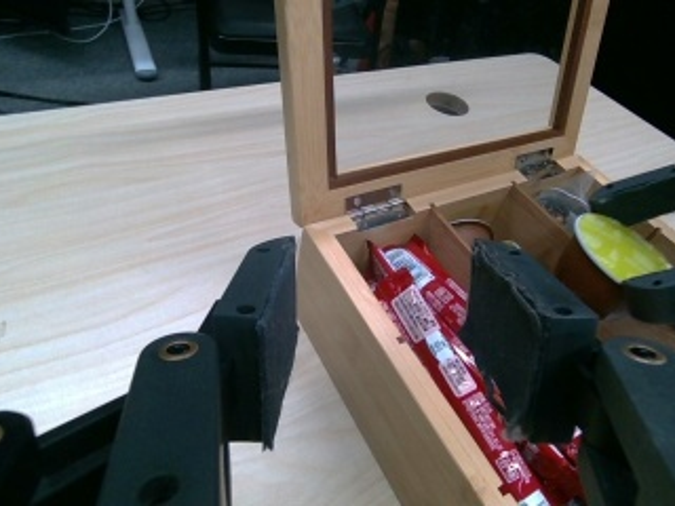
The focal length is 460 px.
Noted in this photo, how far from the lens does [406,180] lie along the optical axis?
0.267 metres

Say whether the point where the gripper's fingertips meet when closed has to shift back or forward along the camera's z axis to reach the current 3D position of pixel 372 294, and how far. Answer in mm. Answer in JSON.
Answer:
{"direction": "forward", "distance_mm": 104}

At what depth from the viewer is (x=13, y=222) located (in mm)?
307

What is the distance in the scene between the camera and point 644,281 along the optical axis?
177 mm

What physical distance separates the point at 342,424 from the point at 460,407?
8.1 cm

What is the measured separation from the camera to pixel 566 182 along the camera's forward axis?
321mm

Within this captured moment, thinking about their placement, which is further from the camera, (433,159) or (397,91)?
(433,159)

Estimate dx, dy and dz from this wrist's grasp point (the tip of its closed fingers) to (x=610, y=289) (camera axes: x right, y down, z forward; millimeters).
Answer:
(103, 8, 76)

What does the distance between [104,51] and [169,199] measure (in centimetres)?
162.4

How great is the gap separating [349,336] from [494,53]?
0.653ft

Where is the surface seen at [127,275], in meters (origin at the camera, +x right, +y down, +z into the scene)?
(-0.133, 0.014, 0.293)

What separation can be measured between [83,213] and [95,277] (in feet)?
0.196

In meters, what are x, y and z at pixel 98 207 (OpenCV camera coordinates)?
(-0.170, -0.032, 0.326)

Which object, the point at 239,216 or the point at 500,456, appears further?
the point at 239,216

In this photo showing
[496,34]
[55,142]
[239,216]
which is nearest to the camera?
[496,34]

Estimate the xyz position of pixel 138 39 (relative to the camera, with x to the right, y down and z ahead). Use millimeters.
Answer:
(-715, -769, 1647)

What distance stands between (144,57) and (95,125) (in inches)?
55.14

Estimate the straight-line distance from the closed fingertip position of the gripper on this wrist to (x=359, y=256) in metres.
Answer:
0.148

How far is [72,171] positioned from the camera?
13.62 inches

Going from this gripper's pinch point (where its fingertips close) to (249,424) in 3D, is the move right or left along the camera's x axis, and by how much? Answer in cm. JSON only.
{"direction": "left", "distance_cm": 2.7}

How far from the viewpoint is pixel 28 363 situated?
0.805 ft

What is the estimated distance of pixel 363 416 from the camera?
237 millimetres

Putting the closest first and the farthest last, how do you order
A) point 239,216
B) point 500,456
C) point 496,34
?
point 500,456, point 496,34, point 239,216

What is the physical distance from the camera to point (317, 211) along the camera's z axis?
0.806 ft

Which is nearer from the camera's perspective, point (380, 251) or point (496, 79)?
point (380, 251)

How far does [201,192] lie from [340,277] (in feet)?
0.583

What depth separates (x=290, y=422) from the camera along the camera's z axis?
0.246 m
